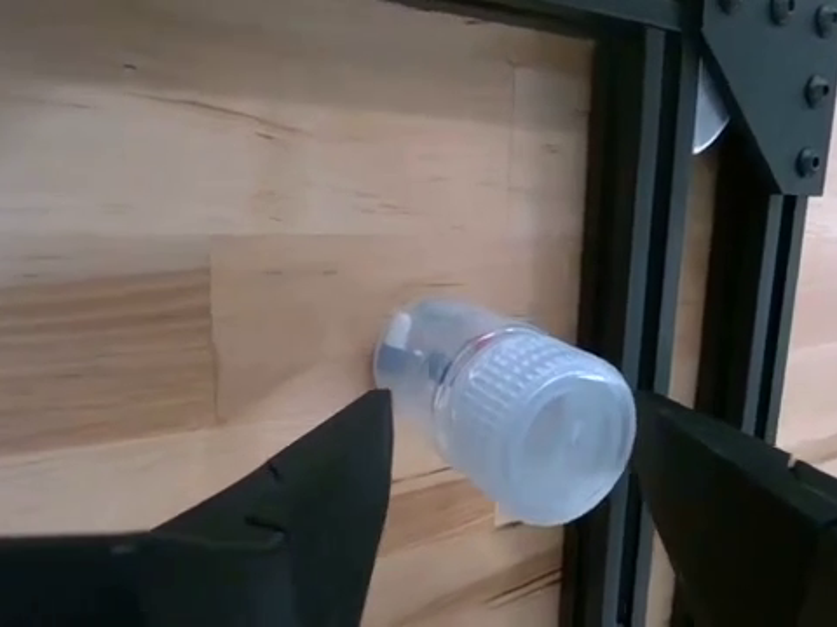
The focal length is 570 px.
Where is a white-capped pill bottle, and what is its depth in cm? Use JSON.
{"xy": [513, 413], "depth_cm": 9.4}
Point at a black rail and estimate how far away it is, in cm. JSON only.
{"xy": [653, 262], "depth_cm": 15.8}
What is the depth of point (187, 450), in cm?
12.5
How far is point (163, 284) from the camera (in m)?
0.12
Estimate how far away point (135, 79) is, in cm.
10.8
